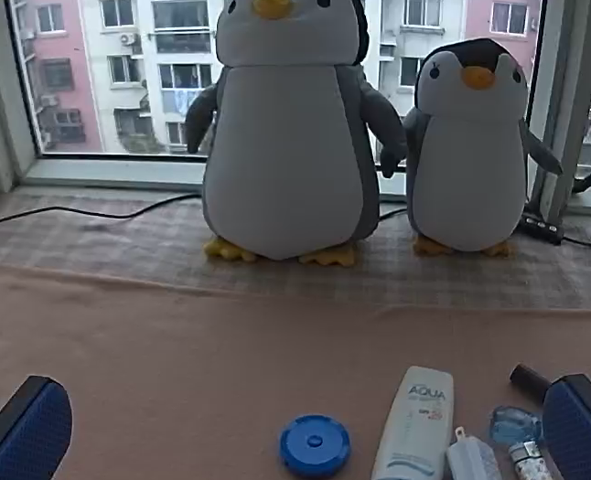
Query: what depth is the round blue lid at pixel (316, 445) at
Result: Around 14.6 in
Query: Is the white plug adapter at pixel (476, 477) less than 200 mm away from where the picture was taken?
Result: No
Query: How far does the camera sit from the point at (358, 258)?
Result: Around 22.1 in
